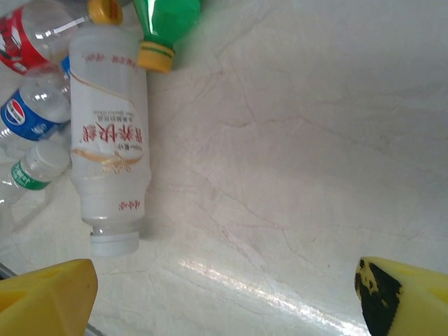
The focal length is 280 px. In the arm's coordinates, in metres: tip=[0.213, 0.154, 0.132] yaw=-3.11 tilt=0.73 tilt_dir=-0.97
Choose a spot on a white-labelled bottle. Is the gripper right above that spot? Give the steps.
White-labelled bottle: pixel (110, 171)
Going straight down, the gripper lands at: (298, 236)
Error right in the image ≈ -0.132 m
Error up in the image ≈ 0.051 m
Image right, in the arm's axes = (cos(yaw), sin(yaw)) = (cos(-3.11), sin(-3.11)) = (-1.000, -0.032)
Image up, in the arm's axes = (-sin(yaw), cos(yaw)) = (0.032, -1.000)
Move = error right × image right + error up × image up = -0.132 × (-1.000, -0.032) + 0.051 × (0.032, -1.000) = (0.134, -0.047) m
New position = tip + move = (0.213, 0.154) + (0.134, -0.047) = (0.347, 0.107) m
Length of the move = √(0.134² + (-0.047)²) = 0.142 m
Lined up (within 0.02 m)? 0.142 ≥ 0.02, so no
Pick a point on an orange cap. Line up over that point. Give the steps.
Orange cap: pixel (105, 12)
Going straight down, the gripper lands at: (298, 236)
Error right in the image ≈ -0.160 m
Error up in the image ≈ 0.207 m
Image right, in the arm's axes = (cos(yaw), sin(yaw)) = (cos(-3.11), sin(-3.11)) = (-1.000, -0.032)
Image up, in the arm's axes = (-sin(yaw), cos(yaw)) = (0.032, -1.000)
Move = error right × image right + error up × image up = -0.160 × (-1.000, -0.032) + 0.207 × (0.032, -1.000) = (0.167, -0.202) m
New position = tip + move = (0.213, 0.154) + (0.167, -0.202) = (0.380, -0.048) m
Length of the move = √(0.167² + (-0.202)²) = 0.262 m
Already lined up (within 0.02 m)? 0.262 ≥ 0.02, so no
